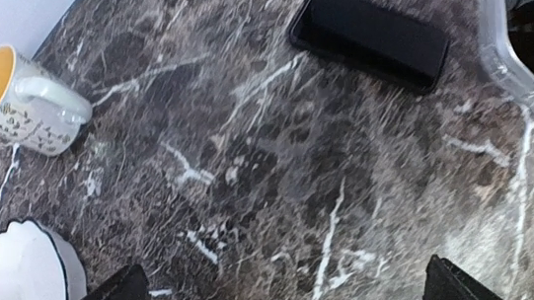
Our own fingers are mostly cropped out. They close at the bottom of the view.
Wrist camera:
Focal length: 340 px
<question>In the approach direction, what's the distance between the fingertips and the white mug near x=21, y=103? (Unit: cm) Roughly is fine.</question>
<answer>17 cm</answer>
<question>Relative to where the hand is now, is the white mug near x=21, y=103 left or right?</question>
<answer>left</answer>
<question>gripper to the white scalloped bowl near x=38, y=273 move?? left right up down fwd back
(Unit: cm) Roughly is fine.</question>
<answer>27 cm left, 19 cm down, 11 cm forward</answer>
